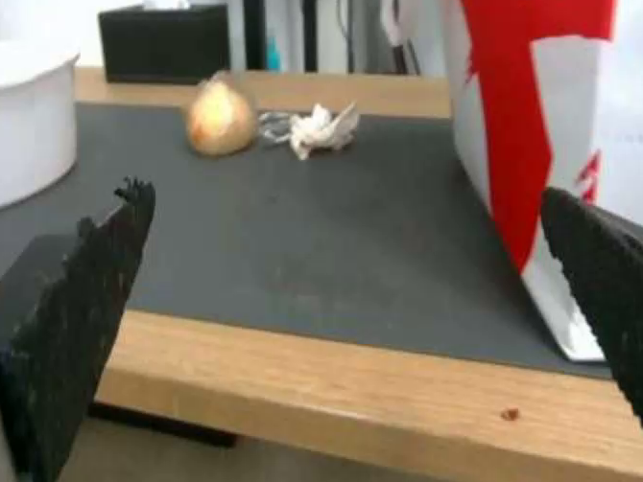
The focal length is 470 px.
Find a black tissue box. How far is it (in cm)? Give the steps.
Location: (153, 46)
Edge pixels: (102, 45), (229, 43)
Apparent size = sqrt((229 - 102)**2 + (45 - 43)**2) = 127 px
Real size ~ 22.8 cm
Distance = focal length * real size / apparent size = 470 * 22.8 / 127 = 84.4 cm
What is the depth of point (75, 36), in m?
1.02
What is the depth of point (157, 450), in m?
1.24
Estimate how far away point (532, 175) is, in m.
0.27
